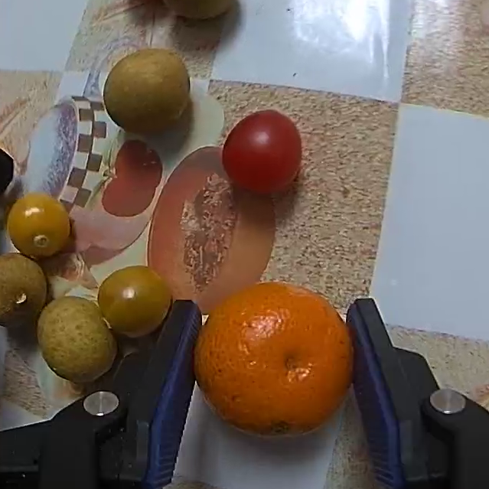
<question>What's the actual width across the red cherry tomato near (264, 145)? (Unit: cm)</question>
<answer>2 centimeters.</answer>
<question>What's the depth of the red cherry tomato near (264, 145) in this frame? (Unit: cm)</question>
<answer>13 centimeters.</answer>
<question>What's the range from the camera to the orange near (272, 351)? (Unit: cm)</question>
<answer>10 centimeters.</answer>
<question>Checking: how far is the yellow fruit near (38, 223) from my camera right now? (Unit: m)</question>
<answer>0.14 meters.</answer>
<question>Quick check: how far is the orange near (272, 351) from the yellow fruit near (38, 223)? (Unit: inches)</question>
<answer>4 inches.</answer>
